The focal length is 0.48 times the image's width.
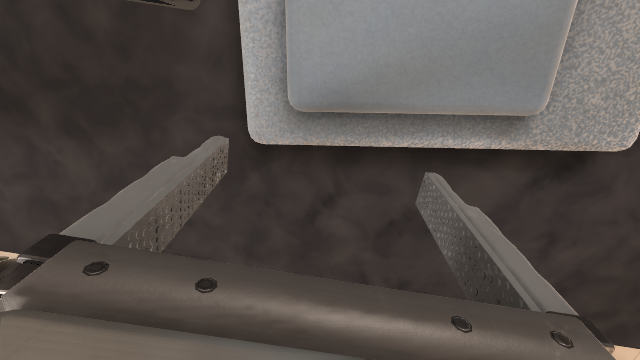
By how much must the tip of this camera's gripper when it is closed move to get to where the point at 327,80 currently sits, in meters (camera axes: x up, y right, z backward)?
(0.068, 0.002, -0.023)

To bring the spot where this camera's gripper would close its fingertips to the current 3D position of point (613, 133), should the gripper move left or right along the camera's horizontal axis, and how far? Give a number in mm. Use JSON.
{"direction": "right", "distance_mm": 241}

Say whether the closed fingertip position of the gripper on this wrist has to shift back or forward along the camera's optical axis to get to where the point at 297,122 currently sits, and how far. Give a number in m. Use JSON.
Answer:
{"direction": "forward", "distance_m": 0.058}

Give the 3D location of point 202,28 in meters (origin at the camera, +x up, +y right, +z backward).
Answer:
(0.129, -0.100, -0.267)

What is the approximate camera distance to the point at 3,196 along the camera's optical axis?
1.103 feet

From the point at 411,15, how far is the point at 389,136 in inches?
3.66

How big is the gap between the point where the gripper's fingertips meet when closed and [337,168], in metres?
0.106

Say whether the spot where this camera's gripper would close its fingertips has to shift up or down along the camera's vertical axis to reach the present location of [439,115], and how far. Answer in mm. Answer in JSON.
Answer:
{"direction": "up", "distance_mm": 48}

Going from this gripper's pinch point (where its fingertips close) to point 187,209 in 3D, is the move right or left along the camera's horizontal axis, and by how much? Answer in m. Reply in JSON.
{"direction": "left", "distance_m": 0.066}

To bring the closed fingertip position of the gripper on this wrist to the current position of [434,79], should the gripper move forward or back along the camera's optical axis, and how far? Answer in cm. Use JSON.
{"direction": "forward", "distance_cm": 2.0}

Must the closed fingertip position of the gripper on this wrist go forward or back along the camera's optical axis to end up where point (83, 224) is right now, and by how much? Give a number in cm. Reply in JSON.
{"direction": "back", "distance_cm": 11.1}

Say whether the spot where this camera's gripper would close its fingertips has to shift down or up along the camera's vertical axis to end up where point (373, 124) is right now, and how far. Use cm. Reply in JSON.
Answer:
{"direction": "up", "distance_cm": 4.1}

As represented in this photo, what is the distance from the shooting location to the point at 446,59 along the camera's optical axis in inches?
8.78

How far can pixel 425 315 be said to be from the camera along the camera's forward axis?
0.238 feet

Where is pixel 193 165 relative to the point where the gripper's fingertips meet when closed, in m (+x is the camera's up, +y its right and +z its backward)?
(0.002, -0.065, 0.055)

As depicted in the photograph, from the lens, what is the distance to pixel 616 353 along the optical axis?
4.674ft

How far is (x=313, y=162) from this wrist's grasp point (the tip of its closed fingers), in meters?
0.104

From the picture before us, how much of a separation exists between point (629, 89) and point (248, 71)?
0.302 meters

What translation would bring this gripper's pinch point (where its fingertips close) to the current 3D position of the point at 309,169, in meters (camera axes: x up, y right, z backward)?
(0.005, -0.014, -0.106)

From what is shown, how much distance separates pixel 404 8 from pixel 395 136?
0.097m
